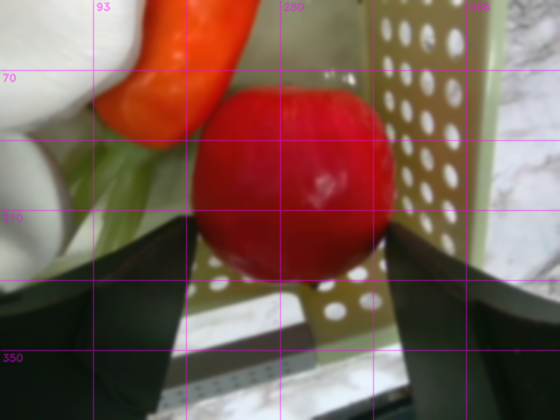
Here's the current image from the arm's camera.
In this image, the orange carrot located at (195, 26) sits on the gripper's left.
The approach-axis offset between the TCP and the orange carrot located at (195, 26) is 3.0cm.
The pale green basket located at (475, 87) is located 8.1cm from the end effector's fingertips.
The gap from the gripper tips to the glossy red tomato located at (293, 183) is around 3.7cm.
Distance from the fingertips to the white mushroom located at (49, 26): 9.7cm.
